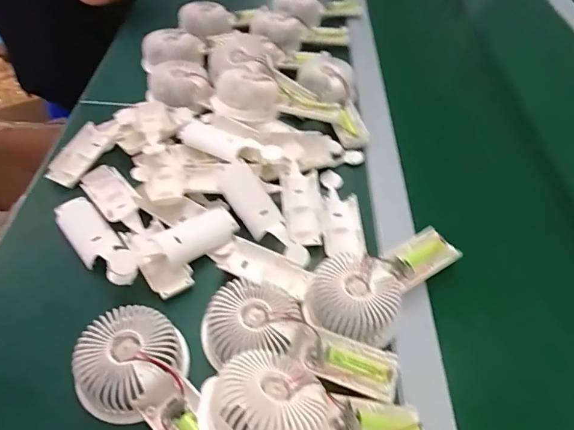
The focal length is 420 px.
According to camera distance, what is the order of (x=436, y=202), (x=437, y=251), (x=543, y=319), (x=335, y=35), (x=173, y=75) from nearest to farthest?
1. (x=437, y=251)
2. (x=543, y=319)
3. (x=173, y=75)
4. (x=436, y=202)
5. (x=335, y=35)

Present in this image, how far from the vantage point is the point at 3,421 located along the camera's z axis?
0.342m

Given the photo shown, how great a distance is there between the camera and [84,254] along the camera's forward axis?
1.338 ft

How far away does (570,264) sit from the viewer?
1.646 feet

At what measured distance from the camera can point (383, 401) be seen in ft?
1.096

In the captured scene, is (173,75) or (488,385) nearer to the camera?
(488,385)

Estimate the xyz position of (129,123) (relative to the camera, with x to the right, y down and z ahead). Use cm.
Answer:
(-20.4, -11.9, 53.9)

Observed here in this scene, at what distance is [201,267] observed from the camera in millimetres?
413

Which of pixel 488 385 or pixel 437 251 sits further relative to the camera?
pixel 488 385

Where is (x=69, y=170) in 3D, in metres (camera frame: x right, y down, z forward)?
(-0.259, -0.053, 0.491)

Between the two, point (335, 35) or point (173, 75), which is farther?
point (335, 35)

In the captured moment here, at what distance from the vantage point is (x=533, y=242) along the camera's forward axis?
539 millimetres

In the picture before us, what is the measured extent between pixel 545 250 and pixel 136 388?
0.478 m

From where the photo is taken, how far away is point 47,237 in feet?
1.409

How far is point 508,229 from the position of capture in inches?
22.38

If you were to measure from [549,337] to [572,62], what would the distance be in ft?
2.426

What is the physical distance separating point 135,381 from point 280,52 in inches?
20.97

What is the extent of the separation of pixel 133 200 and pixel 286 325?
0.731ft

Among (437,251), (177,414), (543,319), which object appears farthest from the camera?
(543,319)

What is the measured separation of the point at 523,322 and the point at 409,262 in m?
0.195

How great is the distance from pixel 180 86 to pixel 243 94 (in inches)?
3.64

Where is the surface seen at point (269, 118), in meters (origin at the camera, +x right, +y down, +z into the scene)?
(-0.023, -0.125, 0.546)

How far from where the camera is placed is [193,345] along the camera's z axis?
1.222ft
